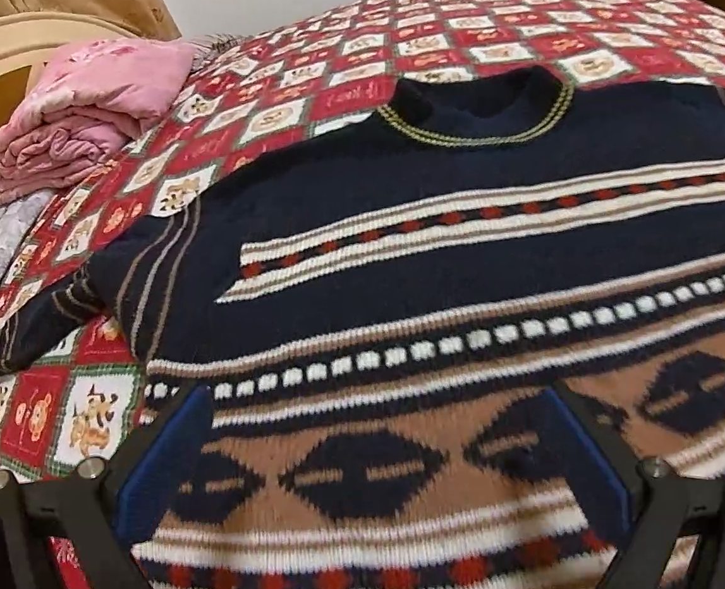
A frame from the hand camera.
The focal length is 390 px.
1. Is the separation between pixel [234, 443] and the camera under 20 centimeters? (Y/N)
Y
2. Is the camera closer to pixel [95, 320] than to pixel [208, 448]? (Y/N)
N
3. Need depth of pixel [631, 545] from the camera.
4.5 centimeters
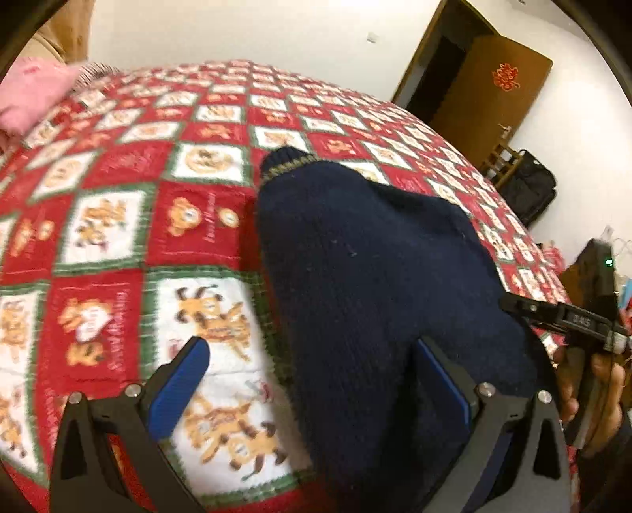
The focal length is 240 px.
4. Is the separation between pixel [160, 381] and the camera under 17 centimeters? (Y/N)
Y
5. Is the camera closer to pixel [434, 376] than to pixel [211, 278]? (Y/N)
Y
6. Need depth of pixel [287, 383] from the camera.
13.7 centimeters
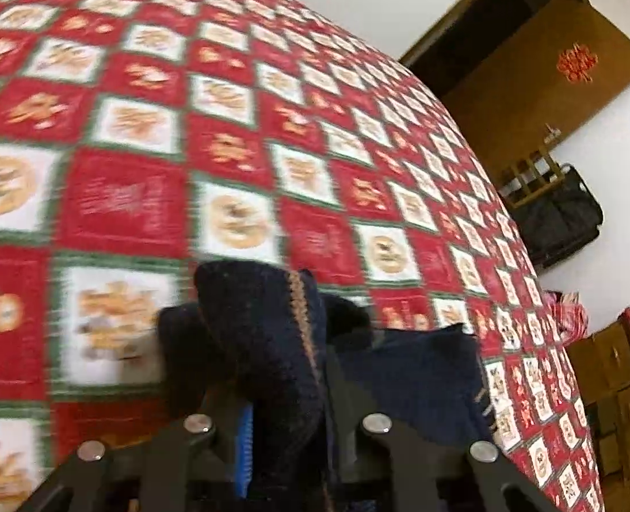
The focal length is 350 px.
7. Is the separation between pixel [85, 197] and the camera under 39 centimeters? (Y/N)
Y
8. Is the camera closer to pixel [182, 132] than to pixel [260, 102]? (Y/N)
Y
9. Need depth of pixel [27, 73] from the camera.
21.7 centimeters
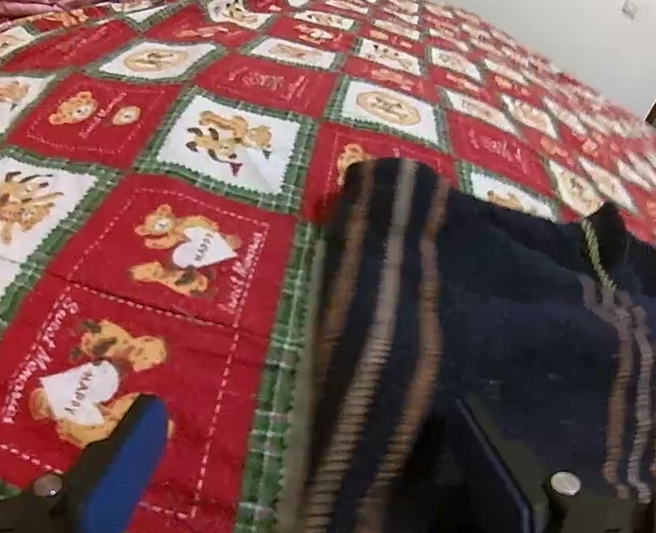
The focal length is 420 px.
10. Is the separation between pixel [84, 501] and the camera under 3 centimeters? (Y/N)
N
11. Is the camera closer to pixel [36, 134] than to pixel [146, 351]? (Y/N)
N
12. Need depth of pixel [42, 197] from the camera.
16.8 centimeters
